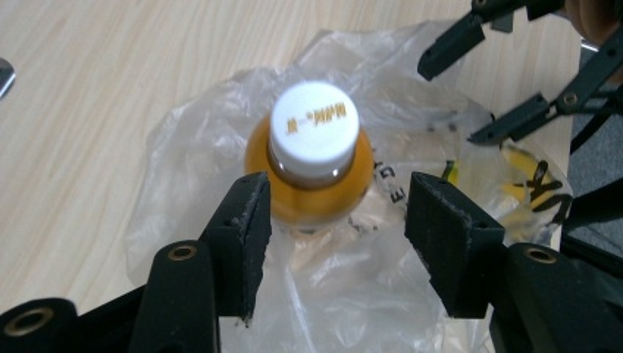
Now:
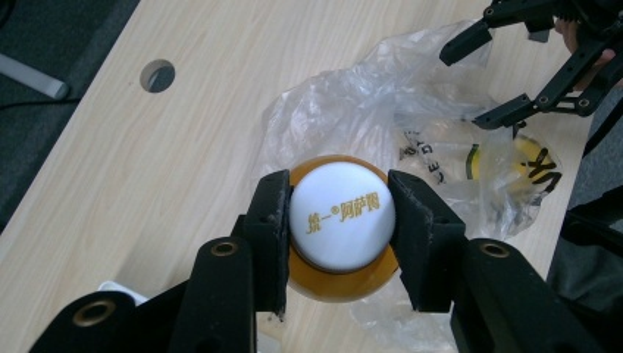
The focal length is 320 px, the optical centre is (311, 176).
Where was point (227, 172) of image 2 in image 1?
[100, 223]
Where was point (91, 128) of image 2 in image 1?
out of view
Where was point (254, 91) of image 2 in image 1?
[142, 101]
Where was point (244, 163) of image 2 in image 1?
[128, 208]
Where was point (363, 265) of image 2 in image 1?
moved
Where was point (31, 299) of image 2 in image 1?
out of view
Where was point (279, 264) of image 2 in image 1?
on the gripper
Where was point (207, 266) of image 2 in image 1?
on the gripper
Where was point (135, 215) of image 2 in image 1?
out of view
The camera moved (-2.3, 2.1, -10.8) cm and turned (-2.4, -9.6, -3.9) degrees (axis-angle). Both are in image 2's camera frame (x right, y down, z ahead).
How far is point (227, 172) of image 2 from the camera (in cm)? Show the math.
In image 1: (100, 223)
Lens distortion: small
Corrected for the turn = (100, 223) rotated by (2.4, 9.6, 3.9) degrees = (169, 194)
Shift in x = 169 - 227 = -58 px
Pixels from centre = 169 - 311 = -142 px
Depth = (focal length * move right - pixels from centre * move ahead) / shift = (320 * (-2.3) - (-142) * (-10.8)) / (-58) = (-736 - 1533.6) / (-58) = -2269.6 / (-58) = 39.1 cm
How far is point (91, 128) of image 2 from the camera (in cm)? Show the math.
In image 1: out of view, so can't triangulate
Depth: about 41.6 cm
